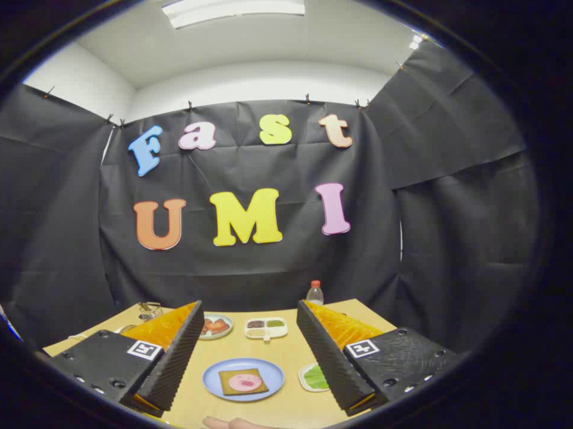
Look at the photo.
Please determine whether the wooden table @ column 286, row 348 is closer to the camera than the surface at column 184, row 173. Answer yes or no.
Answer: Yes
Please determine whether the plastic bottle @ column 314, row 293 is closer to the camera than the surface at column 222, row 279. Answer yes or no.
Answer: Yes
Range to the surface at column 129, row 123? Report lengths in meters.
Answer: Approx. 0.895 m
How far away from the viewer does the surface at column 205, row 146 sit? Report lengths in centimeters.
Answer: Approx. 95.8 cm
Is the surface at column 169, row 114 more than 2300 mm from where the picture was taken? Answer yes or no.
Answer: No
